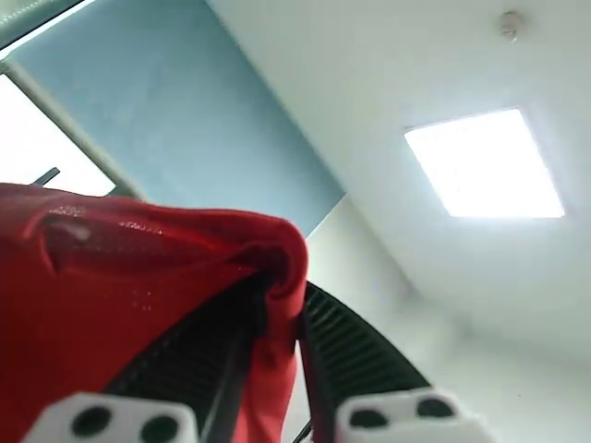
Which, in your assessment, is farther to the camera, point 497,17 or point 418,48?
point 418,48

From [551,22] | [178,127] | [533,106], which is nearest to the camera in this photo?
[551,22]

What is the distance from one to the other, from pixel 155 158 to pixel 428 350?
1.764m

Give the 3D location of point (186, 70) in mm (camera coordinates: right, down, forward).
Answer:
(-501, -645, 1779)

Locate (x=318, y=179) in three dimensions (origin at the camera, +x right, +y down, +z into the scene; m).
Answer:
(0.075, -0.221, 2.158)

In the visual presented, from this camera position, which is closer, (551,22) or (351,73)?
(551,22)

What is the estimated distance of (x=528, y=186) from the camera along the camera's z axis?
1.336 meters

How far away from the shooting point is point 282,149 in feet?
6.695

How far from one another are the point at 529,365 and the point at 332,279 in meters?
1.058

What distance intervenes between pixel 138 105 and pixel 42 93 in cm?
33.6

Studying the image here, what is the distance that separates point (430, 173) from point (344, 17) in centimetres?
65.4

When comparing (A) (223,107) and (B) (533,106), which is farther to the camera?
(A) (223,107)

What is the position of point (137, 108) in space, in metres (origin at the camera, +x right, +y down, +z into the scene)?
(-0.687, -0.469, 1.724)

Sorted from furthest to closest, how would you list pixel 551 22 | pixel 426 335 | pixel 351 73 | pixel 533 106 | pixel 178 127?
pixel 426 335, pixel 178 127, pixel 351 73, pixel 533 106, pixel 551 22

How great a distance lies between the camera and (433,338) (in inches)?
94.08

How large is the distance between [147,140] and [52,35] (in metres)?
0.495

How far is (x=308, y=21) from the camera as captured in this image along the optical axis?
1470 mm

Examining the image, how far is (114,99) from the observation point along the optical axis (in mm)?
1682

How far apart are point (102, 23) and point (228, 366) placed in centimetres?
187.3

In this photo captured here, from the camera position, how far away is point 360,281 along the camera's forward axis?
2.417 m

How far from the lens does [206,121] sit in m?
1.856

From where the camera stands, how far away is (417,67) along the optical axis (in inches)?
51.16

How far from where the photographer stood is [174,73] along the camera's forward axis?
1.759 metres
